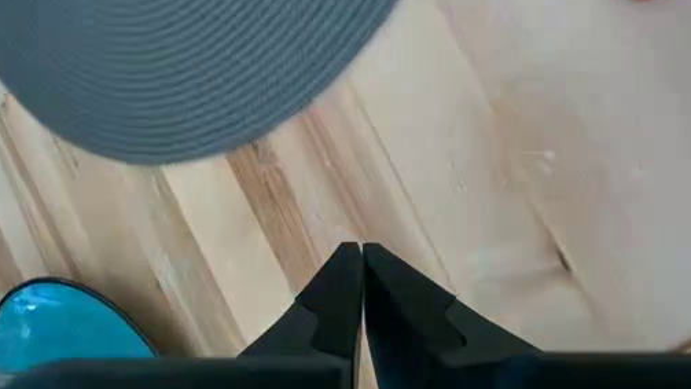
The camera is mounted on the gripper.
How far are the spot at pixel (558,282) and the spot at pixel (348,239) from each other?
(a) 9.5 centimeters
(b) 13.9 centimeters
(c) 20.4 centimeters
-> a
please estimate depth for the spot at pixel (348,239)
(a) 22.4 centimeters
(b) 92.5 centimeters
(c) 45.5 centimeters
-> a
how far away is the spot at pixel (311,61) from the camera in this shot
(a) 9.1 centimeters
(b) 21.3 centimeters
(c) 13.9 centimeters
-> b
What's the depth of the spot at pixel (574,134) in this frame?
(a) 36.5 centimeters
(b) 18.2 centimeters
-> b
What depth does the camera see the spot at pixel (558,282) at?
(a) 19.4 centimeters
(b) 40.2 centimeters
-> a
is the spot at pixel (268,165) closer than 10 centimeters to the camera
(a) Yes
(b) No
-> b
